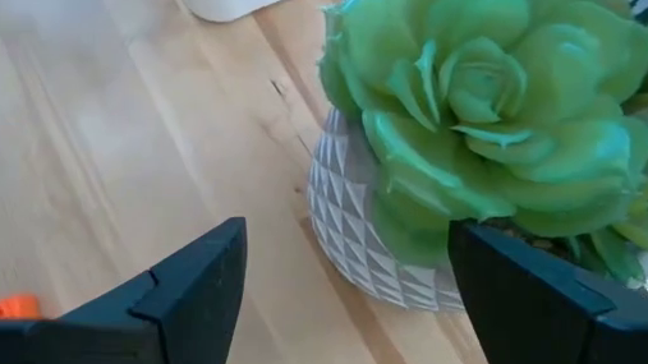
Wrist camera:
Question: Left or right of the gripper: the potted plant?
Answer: right

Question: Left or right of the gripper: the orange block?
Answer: left

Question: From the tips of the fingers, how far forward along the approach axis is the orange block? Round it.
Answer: 3 inches

